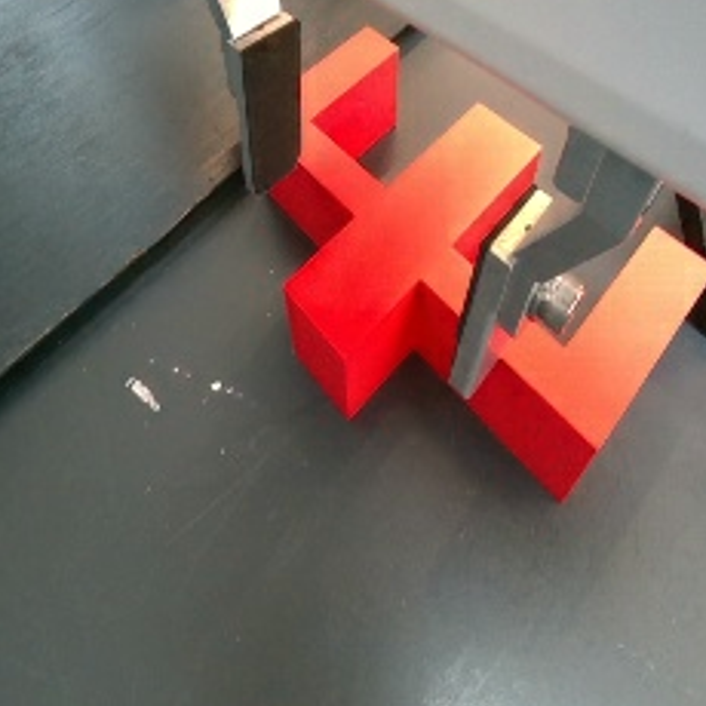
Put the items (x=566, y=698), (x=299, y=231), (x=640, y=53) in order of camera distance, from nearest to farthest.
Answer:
1. (x=640, y=53)
2. (x=566, y=698)
3. (x=299, y=231)

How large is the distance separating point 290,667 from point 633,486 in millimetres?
115

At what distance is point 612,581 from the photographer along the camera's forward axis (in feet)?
0.471

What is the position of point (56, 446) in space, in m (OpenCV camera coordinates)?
(-0.106, 0.025, 0.167)

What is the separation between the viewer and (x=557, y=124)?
0.232 metres

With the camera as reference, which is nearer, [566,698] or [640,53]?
[640,53]

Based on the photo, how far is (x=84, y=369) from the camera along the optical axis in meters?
0.180

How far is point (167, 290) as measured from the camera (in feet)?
0.642

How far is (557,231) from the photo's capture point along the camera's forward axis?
98mm

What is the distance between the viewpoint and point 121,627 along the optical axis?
141 millimetres

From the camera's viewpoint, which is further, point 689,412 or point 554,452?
point 689,412

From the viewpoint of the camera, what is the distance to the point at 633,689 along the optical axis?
0.132 metres

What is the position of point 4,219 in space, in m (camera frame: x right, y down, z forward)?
(-0.129, -0.037, 0.170)

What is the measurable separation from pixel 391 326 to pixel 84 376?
0.118m

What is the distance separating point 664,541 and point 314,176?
14.5 cm

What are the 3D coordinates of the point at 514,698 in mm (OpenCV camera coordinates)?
(44, 70, 132)

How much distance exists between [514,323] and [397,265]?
51mm

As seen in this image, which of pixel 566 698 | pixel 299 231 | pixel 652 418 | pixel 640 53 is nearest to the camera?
pixel 640 53

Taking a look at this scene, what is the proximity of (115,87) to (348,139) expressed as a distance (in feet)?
0.321

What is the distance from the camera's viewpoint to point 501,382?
148 millimetres

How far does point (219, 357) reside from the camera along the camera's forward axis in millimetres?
181

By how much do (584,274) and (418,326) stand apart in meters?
0.074

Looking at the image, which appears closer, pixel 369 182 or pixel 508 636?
pixel 508 636
